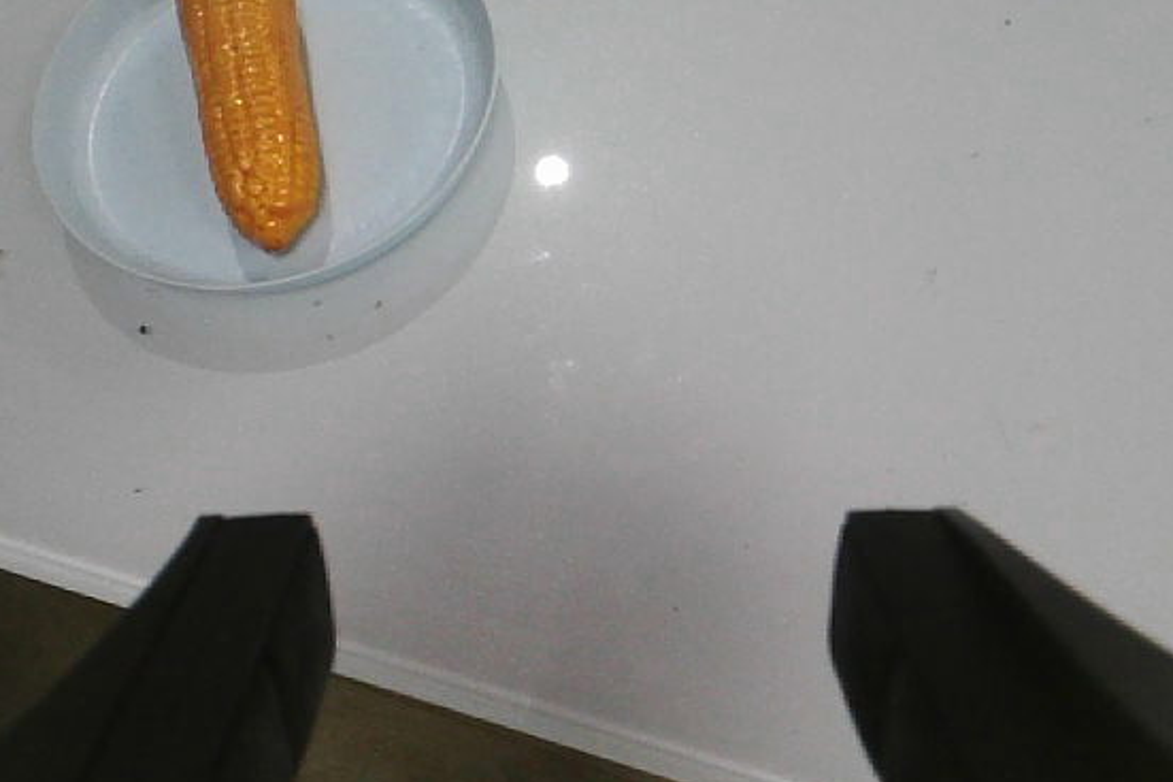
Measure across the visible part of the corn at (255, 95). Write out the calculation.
Actual size ≈ 4.0 cm
Edges: (199, 106), (307, 85)
Size in pixels = sqrt((307 - 199)^2 + (106 - 85)^2) = 110 px
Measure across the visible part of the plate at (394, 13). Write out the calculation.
Actual size ≈ 18.3 cm
Edges: (35, 127), (495, 70)
Size in pixels = sqrt((495 - 35)^2 + (127 - 70)^2) = 464 px
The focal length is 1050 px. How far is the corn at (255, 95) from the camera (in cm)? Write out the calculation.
Depth = focal length * actual size / size in pixels = 1050 * 4.0 / 110 = 38.2 cm
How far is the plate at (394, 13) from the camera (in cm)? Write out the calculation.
Depth = focal length * actual size / size in pixels = 1050 * 18.3 / 464 = 41.4 cm
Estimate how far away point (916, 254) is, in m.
0.377
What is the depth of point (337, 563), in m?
0.349
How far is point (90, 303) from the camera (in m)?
0.401
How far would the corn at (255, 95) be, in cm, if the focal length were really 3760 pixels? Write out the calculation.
Depth = focal length * actual size / size in pixels = 3760 * 4.0 / 110 = 136.7 cm
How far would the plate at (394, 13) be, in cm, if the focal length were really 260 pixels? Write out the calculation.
Depth = focal length * actual size / size in pixels = 260 * 18.3 / 464 = 10.3 cm
